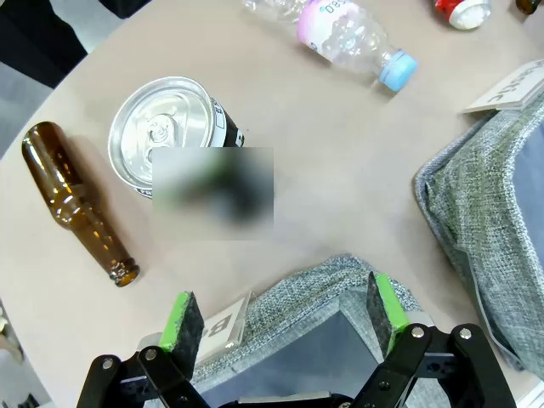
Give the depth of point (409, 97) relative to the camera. About 0.237 m.
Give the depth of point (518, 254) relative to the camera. About 0.121 m.
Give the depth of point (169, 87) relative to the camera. About 0.128 m.
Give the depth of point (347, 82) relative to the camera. About 0.245 m.
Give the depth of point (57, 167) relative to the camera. About 0.232 m.
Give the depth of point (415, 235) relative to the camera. About 0.228 m.
